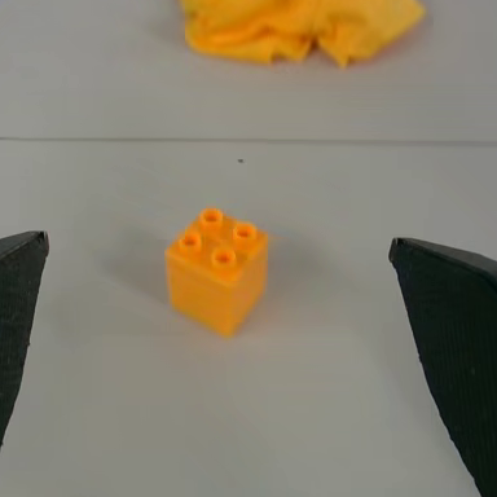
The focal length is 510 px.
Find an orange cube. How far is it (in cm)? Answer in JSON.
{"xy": [218, 258], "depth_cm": 20.7}
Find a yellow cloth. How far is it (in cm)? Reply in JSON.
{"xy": [258, 5], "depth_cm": 41.4}
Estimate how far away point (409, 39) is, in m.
0.431
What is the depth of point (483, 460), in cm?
7.2
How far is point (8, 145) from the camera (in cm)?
34.1
